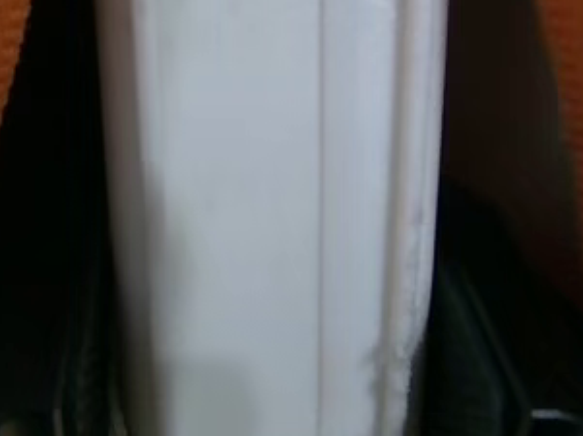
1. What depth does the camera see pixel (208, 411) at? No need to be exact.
71 mm
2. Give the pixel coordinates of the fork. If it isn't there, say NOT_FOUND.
NOT_FOUND
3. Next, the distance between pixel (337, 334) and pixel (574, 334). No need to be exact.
19 mm
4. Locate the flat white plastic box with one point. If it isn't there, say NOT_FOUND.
(272, 90)
